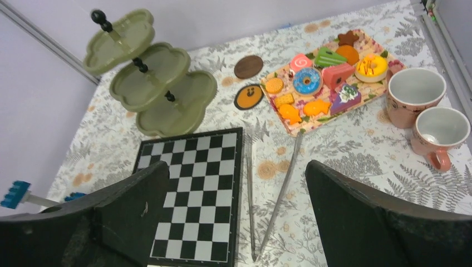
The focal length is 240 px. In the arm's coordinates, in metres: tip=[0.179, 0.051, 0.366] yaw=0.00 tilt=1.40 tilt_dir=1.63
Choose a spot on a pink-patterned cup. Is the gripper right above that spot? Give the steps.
Pink-patterned cup: pixel (441, 129)
Where the gripper would land: (307, 236)
Gap right in the image ≈ 0.244 m
Gap up in the image ≈ 0.144 m
Image right, in the arm's axes = (cos(yaw), sin(yaw)) = (cos(0.00), sin(0.00)) = (1.000, 0.000)
Image up, in the arm's axes = (-sin(yaw), cos(yaw)) = (0.000, 1.000)
Move = gap right * image right + gap up * image up = 0.244 * (1.000, 0.000) + 0.144 * (0.000, 1.000) = (0.244, 0.144) m
Target = tip + move = (0.179, 0.051) + (0.244, 0.144) = (0.423, 0.195) m
Length of the move = sqrt(0.244^2 + 0.144^2) = 0.283 m
Lined up (within 0.02 m)? 0.283 >= 0.02, so no
